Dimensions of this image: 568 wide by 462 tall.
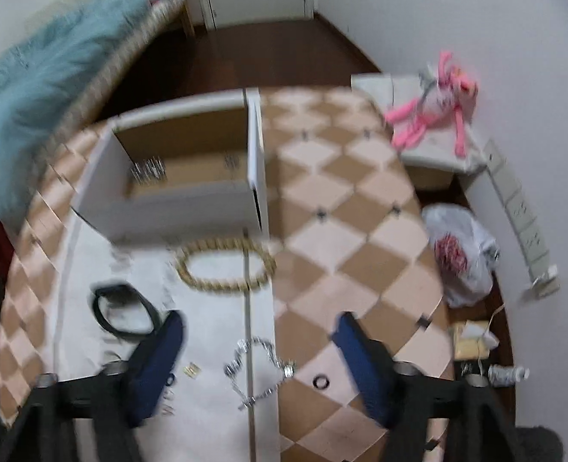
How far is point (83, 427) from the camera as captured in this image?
0.501 ft

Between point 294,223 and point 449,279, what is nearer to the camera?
point 294,223

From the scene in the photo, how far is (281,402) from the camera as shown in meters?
0.184

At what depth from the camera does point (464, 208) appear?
730 mm

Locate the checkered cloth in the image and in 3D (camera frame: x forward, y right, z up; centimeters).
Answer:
[348,221], at (26.5, 6.6, 1.0)

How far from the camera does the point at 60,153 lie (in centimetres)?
35.3

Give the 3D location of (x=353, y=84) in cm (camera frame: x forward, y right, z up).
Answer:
(83.5, 26.3, 53.1)

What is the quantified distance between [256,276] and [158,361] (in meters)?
0.165

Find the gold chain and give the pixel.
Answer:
(226, 266)

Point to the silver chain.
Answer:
(258,367)

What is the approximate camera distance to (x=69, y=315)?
0.213 meters

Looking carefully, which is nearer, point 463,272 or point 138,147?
point 138,147

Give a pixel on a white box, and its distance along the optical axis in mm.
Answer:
(176, 208), 216 mm

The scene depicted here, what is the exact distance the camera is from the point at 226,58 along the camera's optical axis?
1365 millimetres

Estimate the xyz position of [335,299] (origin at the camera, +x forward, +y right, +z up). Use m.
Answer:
(0.227, 0.046, -0.060)

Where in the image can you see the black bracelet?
(123, 309)

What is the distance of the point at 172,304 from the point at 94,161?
179 millimetres

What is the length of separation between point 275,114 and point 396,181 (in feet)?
0.619

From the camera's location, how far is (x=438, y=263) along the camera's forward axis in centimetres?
57.7

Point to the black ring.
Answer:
[322, 383]

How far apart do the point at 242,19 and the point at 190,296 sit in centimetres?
245.3

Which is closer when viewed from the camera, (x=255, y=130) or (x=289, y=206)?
(x=255, y=130)

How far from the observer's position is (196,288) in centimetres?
23.2
